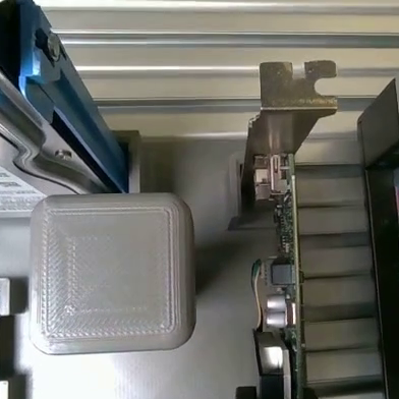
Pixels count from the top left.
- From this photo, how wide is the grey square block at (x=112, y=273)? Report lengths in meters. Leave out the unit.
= 0.029
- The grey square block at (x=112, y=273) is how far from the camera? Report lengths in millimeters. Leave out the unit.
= 70
